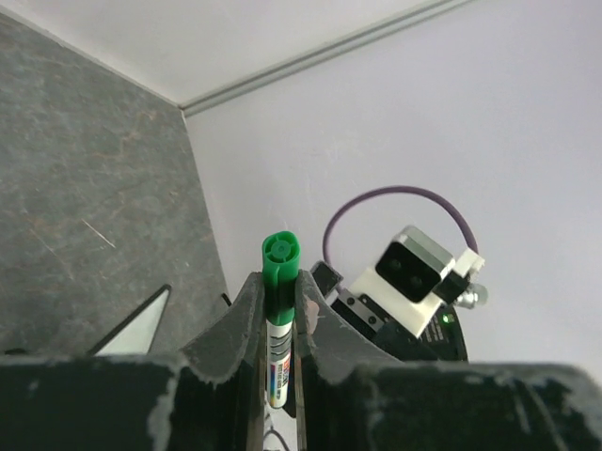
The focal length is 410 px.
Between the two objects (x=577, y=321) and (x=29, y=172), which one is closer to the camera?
(x=29, y=172)

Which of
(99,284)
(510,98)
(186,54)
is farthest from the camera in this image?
(510,98)

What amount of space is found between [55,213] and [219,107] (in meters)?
0.557

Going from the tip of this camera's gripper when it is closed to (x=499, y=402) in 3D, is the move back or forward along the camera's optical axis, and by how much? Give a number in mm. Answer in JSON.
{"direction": "back", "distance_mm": 115}

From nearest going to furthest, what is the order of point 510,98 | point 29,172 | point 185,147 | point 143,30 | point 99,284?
point 29,172, point 99,284, point 143,30, point 510,98, point 185,147

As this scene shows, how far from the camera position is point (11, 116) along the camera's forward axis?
1.629 ft

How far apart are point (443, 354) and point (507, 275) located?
0.581 meters

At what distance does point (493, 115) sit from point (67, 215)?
0.808 meters

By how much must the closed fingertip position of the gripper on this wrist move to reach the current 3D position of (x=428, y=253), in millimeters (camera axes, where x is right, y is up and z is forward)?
(95, 0, 134)

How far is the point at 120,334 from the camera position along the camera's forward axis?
1.165 ft

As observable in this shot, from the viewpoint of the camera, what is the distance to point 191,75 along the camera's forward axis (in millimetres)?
874

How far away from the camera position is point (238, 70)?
3.005 ft

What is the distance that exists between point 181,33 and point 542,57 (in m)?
0.709

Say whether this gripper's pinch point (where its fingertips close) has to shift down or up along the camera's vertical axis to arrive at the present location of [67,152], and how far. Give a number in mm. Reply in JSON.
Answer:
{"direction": "up", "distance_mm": 124}

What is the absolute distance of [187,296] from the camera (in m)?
0.769

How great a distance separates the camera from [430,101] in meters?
0.880

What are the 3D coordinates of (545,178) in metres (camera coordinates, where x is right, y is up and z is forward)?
(0.485, 0.093, 0.824)

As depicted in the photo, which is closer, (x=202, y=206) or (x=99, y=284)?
(x=99, y=284)

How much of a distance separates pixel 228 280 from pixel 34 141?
0.535m

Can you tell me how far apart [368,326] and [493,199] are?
66.1 centimetres

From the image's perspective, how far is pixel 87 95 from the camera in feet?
2.129

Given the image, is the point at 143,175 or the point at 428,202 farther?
the point at 428,202

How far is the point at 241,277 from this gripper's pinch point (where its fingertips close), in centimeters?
83.4

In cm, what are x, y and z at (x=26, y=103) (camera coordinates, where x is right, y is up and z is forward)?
(-36.7, 16.3, 52.6)

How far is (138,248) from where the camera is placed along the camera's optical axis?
0.667 m

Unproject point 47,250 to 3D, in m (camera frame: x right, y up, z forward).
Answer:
(-0.318, -0.031, 0.494)

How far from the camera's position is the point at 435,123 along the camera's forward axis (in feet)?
2.875
